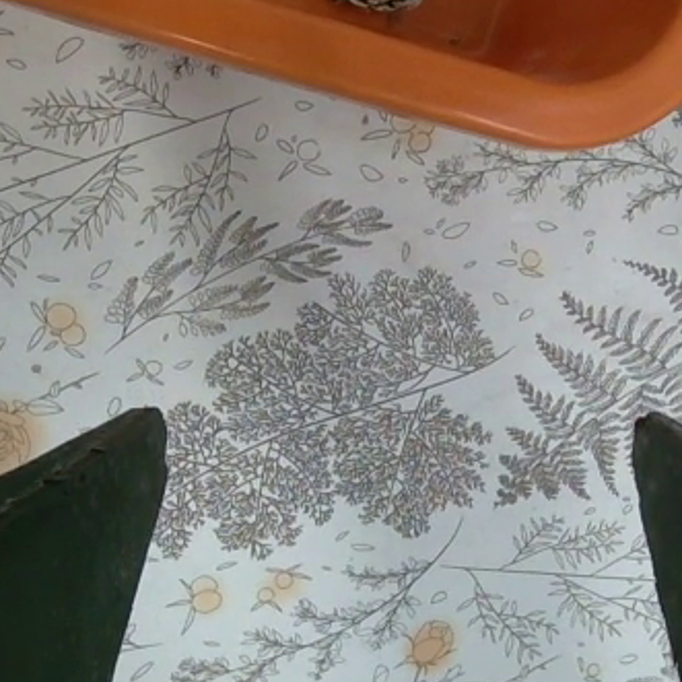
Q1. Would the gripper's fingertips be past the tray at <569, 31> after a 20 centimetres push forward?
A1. Yep.

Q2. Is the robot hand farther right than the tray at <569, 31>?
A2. Nope.

